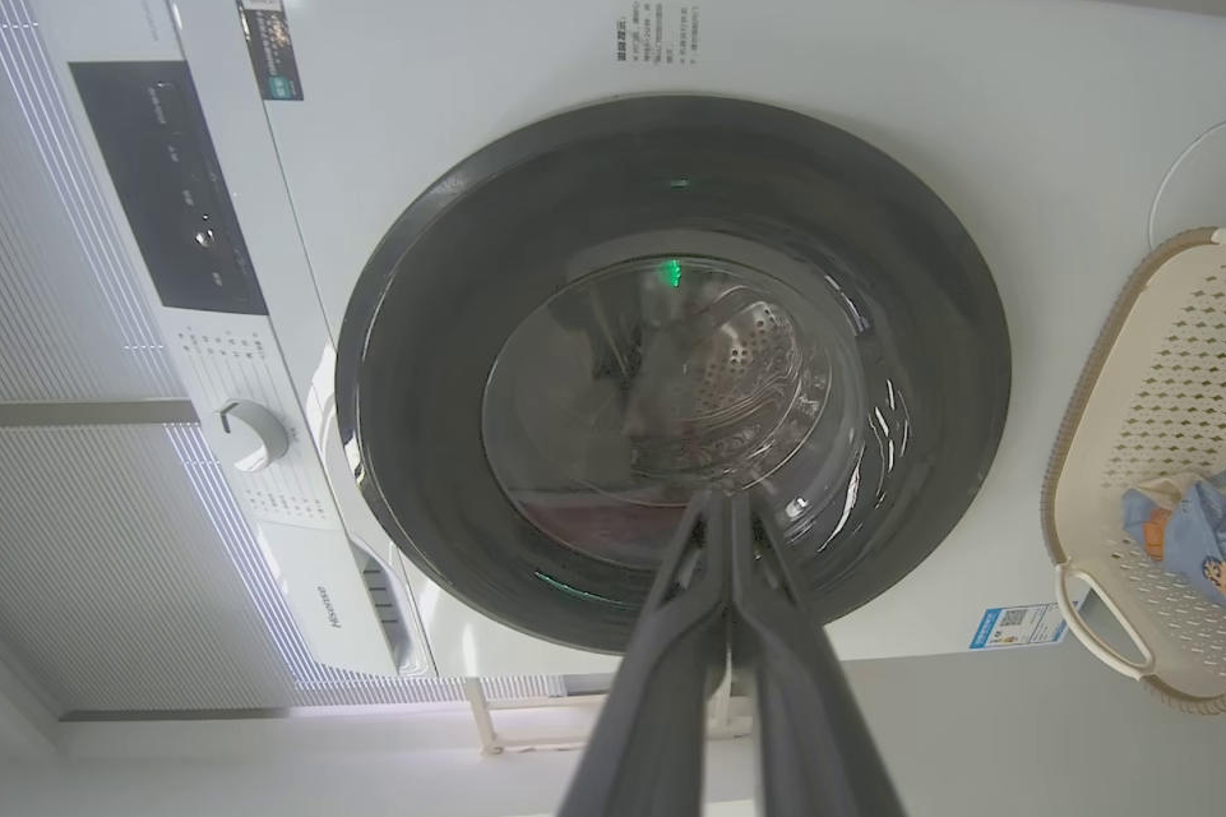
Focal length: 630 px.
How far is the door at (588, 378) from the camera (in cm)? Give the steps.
Real span ≈ 44.3 cm
Opposite edges: (354, 411), (1006, 321)
Span in pixels = √((1006 - 354)² + (411 - 321)²) = 658 px
Distance = focal length · real span / span in pixels = 630 · 44.3 / 658 = 42.4 cm
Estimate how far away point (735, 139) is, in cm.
34.0
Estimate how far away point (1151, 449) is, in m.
0.528
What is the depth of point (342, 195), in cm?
38.9
